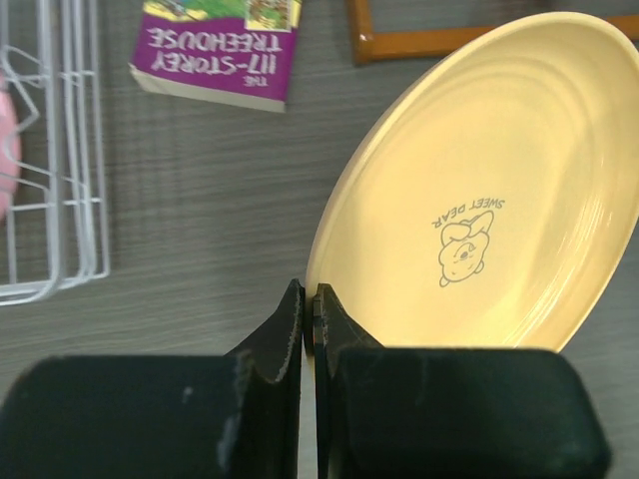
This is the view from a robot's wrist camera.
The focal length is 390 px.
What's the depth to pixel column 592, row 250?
21.3 cm.
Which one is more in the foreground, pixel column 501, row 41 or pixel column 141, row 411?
Pixel column 141, row 411.
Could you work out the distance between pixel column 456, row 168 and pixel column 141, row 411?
16.2 cm.
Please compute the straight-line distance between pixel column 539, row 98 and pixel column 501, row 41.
4.4 cm.
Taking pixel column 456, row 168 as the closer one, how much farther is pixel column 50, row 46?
17.5 cm.
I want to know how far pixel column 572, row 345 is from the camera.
34.8 cm.
